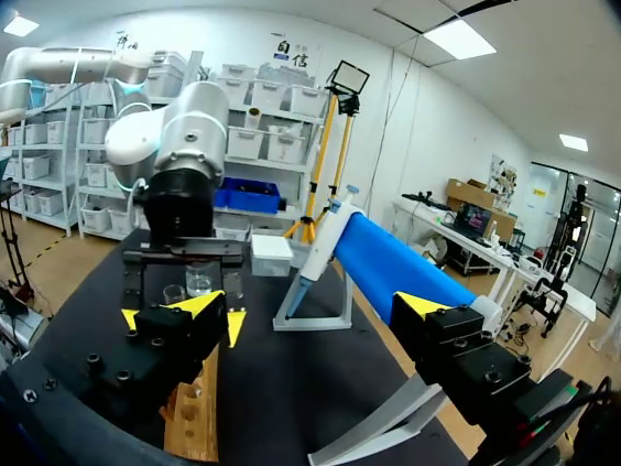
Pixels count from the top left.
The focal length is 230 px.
[request] How far back is the surface at (502, 210) relative to the surface at (258, 407), as seen by the camera? Tell me briefly.
[reply] The gap is 10.3 ft.
[request] What's the z-distance of the surface at (257, 177) from the camera? Tell me briefly.
[reply] It's 7.6 ft away.
[request] Give me the depth of the surface at (371, 234). Tell me briefly.
[reply] It's roughly 0.9 ft from the lens.
[request] What distance separates the surface at (480, 62) from the camera? Tell me briefly.
[reply] Roughly 4.9 ft.
[request] Estimate the distance that separates the surface at (230, 177) and the surface at (257, 177). Tell me briefly.
[reply] 0.9 ft
[request] Let me check the distance from the surface at (258, 407) to the surface at (502, 210). Tell me briefly.
[reply] About 16.4 ft.
[request] What's the distance to the surface at (279, 187) from the camera position? Tell me briefly.
[reply] Close to 7.9 ft.
[request] How far away from the viewer does the surface at (230, 177) sit? Tell me briefly.
[reply] It's 7.3 ft away.
